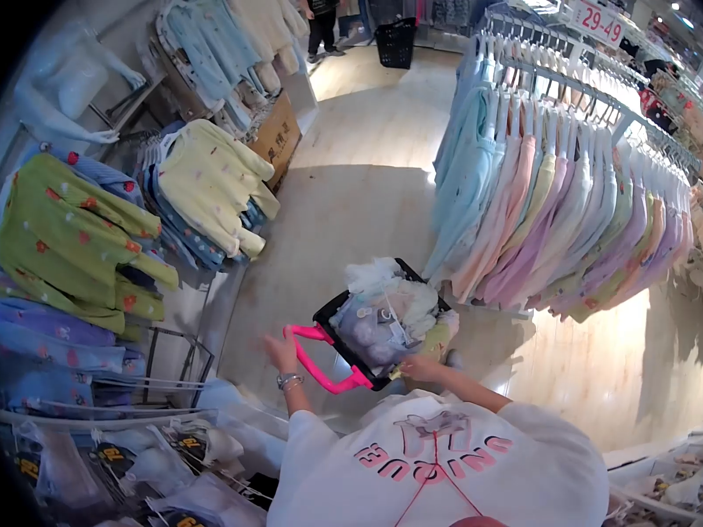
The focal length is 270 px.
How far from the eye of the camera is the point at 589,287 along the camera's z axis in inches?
24.25

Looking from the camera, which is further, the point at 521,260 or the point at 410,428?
the point at 521,260

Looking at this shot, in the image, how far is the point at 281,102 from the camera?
5.123ft

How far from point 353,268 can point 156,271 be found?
2.693 feet

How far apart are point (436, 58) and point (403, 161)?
1.57 meters

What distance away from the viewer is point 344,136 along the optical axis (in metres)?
2.05

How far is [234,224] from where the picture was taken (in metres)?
1.39

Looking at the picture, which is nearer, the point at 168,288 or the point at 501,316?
the point at 168,288

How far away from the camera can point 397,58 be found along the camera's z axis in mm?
2144

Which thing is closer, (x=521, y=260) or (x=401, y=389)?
(x=521, y=260)

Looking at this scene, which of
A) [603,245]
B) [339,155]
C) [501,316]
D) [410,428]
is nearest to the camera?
[410,428]

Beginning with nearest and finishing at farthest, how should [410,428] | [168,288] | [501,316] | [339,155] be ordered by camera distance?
1. [410,428]
2. [168,288]
3. [501,316]
4. [339,155]

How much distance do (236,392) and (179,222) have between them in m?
0.93

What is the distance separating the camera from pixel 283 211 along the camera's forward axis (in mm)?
1794

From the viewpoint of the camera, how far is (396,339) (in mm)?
970

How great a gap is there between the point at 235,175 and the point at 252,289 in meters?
0.74

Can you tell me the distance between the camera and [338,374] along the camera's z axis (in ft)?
5.35

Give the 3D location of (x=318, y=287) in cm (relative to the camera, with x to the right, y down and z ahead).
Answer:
(-19.8, 14.3, 162.1)

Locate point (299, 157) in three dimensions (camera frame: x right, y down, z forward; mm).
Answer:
(-419, -820, 1971)

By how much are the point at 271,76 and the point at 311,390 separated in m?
1.96

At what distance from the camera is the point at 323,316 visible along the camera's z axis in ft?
3.49

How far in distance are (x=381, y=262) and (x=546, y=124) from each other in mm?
816

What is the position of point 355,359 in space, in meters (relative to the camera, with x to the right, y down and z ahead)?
(0.012, 0.379, 1.025)
